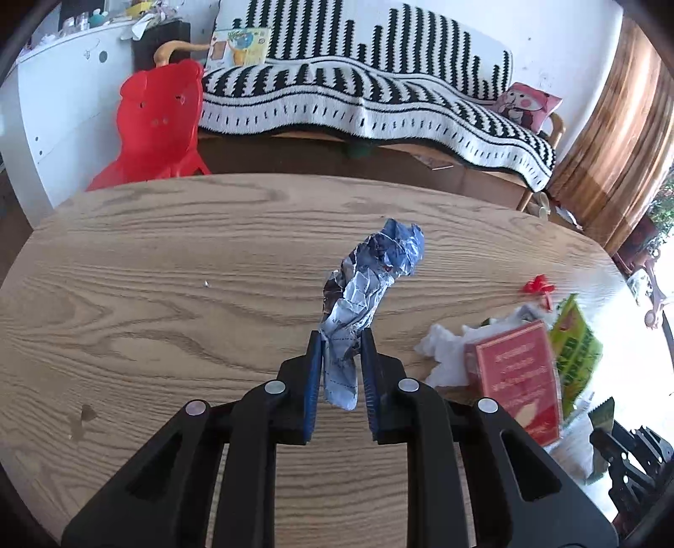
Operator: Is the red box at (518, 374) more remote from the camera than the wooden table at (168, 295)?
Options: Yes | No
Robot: No
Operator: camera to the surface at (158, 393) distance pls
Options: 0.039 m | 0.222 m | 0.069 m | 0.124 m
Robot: 0.124 m
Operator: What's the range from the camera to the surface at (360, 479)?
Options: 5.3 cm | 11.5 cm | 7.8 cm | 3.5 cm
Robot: 11.5 cm
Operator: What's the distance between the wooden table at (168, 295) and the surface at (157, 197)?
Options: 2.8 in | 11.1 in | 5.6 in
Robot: 5.6 in
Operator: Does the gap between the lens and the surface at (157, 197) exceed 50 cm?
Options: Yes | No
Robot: No
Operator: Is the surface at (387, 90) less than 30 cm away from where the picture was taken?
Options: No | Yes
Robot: No
